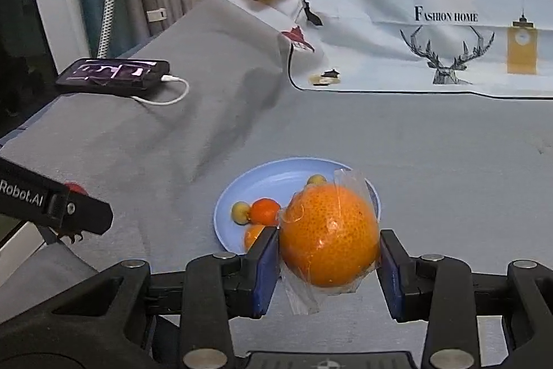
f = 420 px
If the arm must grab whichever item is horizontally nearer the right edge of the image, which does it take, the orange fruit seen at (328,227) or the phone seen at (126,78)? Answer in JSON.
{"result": "the orange fruit"}

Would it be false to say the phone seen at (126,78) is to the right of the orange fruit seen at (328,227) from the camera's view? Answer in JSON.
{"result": "yes"}

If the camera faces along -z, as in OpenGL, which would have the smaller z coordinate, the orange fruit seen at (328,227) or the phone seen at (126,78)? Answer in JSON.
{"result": "the phone"}

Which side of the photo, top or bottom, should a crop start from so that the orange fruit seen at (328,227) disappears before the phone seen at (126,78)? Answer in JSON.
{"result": "bottom"}

